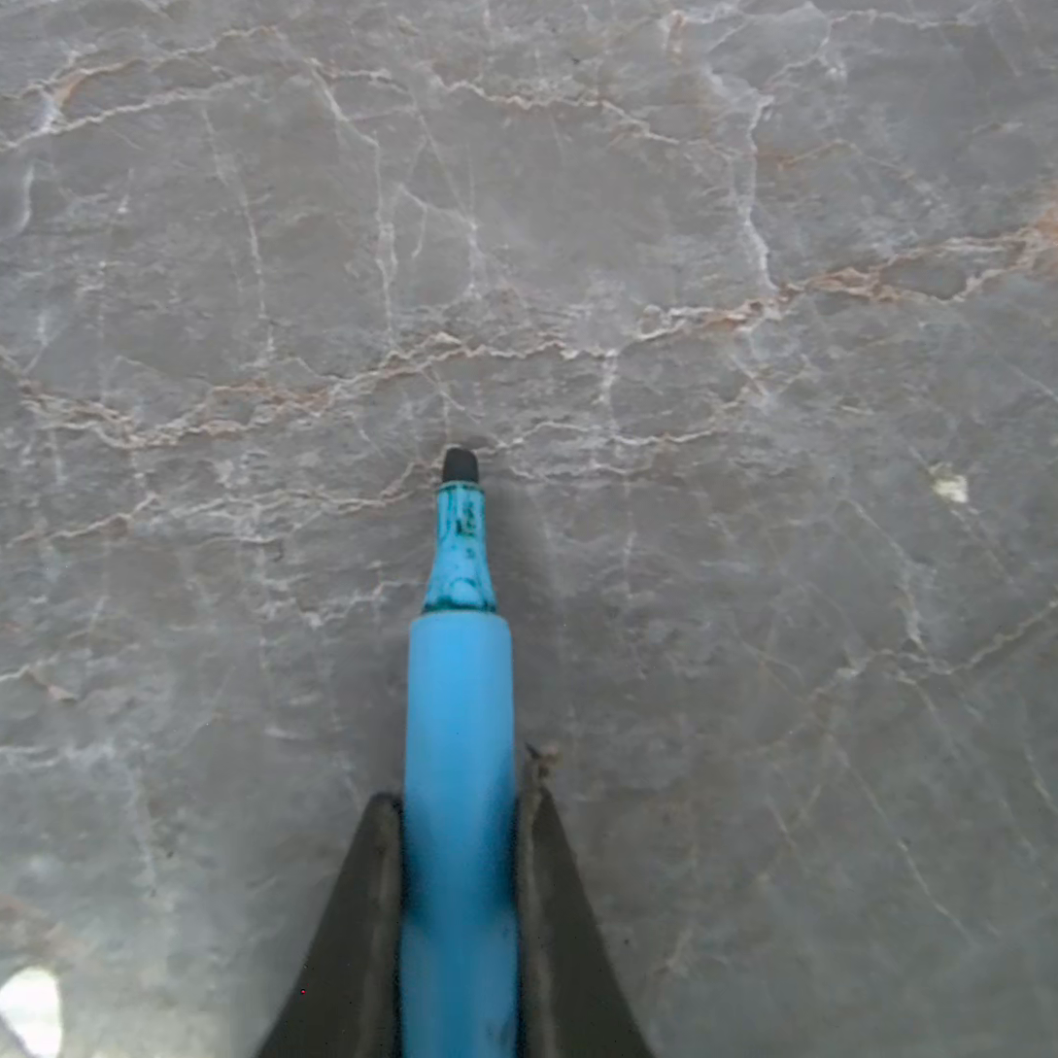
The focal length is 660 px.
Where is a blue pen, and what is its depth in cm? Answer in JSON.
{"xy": [460, 795], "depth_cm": 8.5}
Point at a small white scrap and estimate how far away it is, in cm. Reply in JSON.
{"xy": [26, 1006], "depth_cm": 9.4}
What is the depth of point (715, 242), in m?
0.124
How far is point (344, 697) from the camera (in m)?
0.104
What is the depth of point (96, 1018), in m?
0.094
